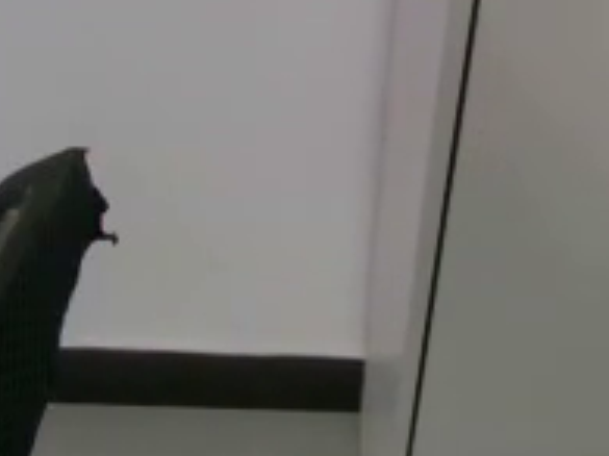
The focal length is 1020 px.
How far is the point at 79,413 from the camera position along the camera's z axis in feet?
3.251

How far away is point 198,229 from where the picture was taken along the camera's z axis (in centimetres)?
87.4

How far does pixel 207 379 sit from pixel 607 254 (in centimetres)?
53.9

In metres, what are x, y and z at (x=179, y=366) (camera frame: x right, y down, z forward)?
(-0.114, 0.129, 0.964)

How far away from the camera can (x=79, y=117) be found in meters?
0.808

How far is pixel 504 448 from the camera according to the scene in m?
0.618

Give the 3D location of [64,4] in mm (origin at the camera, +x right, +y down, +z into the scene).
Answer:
(-171, -162, 750)

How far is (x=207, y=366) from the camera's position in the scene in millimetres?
964

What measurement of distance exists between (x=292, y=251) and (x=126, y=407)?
247 millimetres

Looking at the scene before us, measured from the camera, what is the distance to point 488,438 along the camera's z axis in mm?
613

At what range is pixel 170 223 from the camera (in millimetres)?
872

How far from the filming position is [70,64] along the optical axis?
77.9cm

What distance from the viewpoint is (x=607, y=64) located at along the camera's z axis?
1.429 ft

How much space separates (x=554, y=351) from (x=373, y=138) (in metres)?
0.297

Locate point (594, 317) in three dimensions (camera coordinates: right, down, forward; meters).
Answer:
(0.159, 0.048, 0.542)
